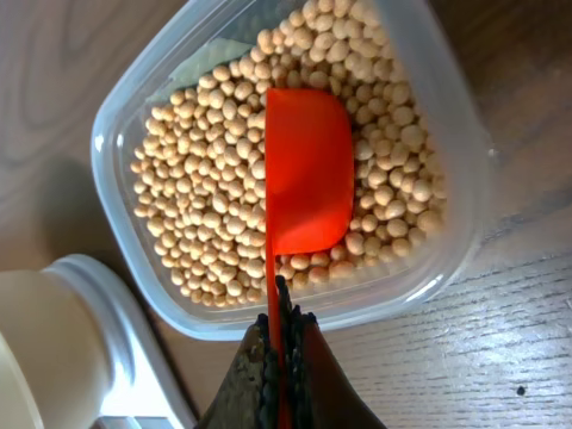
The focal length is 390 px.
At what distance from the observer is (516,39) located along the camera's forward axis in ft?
0.463

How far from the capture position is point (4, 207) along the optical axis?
449 millimetres

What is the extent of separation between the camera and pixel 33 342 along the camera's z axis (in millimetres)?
256

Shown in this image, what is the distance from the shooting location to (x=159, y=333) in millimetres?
328

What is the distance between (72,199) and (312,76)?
30.5 cm

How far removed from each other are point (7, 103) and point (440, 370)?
43.9 centimetres

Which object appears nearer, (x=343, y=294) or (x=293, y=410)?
(x=293, y=410)

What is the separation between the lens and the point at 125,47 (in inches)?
10.08

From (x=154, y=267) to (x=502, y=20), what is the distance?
0.178 meters

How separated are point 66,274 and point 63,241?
3.01 inches

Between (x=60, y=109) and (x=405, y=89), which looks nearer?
(x=405, y=89)

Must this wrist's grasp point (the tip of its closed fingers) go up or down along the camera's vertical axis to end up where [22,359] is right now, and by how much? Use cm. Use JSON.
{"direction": "down", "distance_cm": 6.0}

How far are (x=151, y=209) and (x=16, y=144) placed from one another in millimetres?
300

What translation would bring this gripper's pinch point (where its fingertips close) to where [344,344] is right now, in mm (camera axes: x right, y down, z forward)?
(37, 40, 127)

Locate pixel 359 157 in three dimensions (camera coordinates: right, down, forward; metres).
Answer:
(0.024, -0.019, 0.127)

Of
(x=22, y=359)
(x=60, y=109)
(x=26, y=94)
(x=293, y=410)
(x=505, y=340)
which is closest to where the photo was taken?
(x=293, y=410)

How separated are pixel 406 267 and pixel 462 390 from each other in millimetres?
111

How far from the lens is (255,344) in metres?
0.085

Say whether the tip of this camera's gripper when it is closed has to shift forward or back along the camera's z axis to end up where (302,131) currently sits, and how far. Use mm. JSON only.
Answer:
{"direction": "forward", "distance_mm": 25}

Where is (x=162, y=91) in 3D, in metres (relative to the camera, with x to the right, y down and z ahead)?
(-0.052, -0.052, 0.161)

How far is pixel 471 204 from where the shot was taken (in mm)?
98

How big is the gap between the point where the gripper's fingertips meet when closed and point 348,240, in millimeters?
53

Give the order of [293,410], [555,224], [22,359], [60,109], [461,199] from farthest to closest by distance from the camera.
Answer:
1. [60,109]
2. [22,359]
3. [555,224]
4. [461,199]
5. [293,410]

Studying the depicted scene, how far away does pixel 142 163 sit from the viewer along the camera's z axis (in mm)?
186

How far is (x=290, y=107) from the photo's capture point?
123 millimetres

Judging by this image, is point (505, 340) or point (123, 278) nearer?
point (505, 340)

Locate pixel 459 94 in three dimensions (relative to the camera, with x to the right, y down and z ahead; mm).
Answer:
(42, -29, 95)
